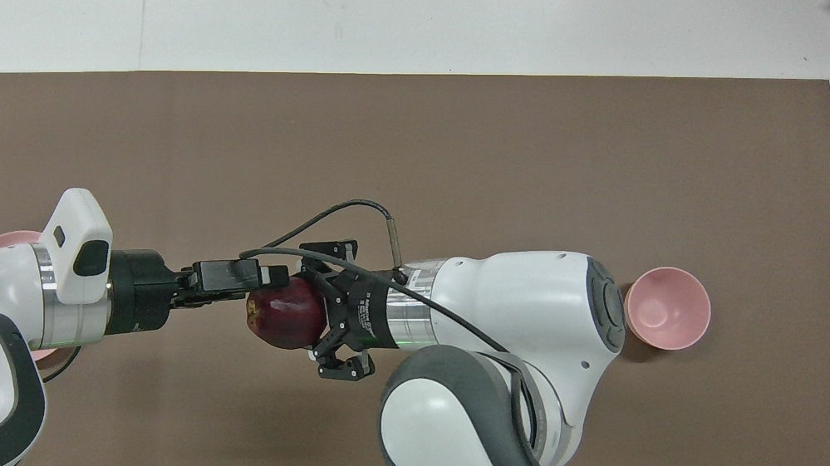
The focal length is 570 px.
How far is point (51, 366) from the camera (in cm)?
85.2
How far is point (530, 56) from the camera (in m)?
0.94
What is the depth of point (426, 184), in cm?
90.7
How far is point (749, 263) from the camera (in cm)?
89.2
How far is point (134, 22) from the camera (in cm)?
94.0
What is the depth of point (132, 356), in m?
0.85
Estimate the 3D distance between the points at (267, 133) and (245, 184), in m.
0.10
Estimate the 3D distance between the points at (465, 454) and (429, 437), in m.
0.02
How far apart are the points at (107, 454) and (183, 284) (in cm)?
44.2
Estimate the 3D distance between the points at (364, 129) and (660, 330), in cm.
56.0
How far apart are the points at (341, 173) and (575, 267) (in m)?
0.56
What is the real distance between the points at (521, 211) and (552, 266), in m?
0.51
